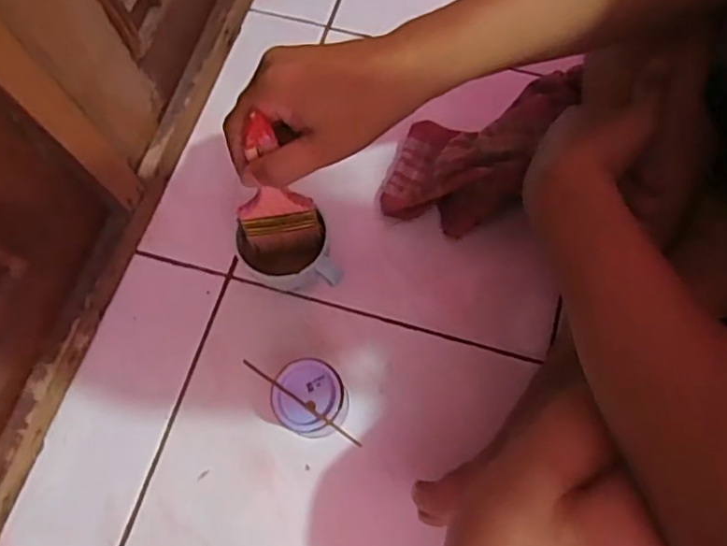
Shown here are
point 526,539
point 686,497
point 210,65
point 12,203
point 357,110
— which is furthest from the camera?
point 210,65

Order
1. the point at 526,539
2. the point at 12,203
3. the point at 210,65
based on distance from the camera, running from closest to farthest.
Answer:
the point at 526,539 → the point at 12,203 → the point at 210,65

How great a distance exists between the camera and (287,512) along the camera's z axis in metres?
0.463

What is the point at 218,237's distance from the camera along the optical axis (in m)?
0.544

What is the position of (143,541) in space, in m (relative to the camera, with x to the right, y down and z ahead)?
(-0.173, 0.212, 0.457)

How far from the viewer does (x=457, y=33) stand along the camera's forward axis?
0.337 metres

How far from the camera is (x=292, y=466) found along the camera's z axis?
475 millimetres

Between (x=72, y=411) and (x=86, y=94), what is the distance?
0.874ft

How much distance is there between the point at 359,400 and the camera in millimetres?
483

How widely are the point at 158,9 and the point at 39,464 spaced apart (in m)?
0.396

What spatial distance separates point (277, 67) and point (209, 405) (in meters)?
0.289

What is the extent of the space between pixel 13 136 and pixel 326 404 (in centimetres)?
28.8

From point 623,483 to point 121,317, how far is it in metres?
0.427

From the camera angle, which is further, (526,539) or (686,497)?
(526,539)

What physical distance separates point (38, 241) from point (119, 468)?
0.644 feet

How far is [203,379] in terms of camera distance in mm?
501

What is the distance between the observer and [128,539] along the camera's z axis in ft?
1.509

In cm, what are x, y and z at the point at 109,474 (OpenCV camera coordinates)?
(-21.1, 16.8, 48.5)

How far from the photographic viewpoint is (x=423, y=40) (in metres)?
0.341

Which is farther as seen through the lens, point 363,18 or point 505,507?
point 363,18

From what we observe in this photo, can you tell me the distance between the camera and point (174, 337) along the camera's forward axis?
517 millimetres

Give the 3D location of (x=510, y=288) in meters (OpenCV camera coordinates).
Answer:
(0.160, 0.017, 0.613)

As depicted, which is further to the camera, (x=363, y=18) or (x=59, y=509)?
(x=363, y=18)
